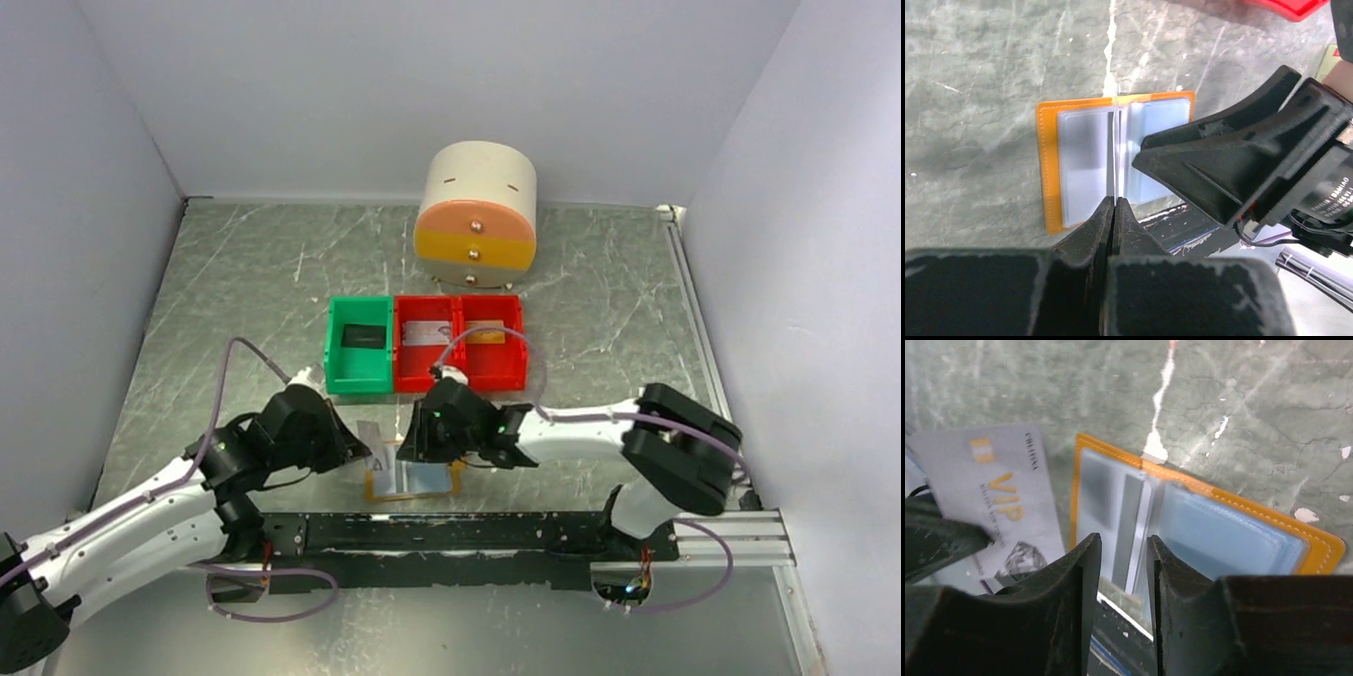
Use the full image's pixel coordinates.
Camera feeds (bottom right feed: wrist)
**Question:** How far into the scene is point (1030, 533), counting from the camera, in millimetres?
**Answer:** I'd say 152 millimetres.

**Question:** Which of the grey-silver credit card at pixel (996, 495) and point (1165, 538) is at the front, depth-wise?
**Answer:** Pretty sure it's the grey-silver credit card at pixel (996, 495).

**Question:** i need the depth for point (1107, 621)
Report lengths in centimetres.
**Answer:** The depth is 23.6 centimetres.

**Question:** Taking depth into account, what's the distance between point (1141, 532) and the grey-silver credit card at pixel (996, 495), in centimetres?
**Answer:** Roughly 8.7 centimetres.

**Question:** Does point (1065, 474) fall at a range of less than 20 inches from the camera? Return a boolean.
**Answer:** true

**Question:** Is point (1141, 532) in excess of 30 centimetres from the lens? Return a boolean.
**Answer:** false

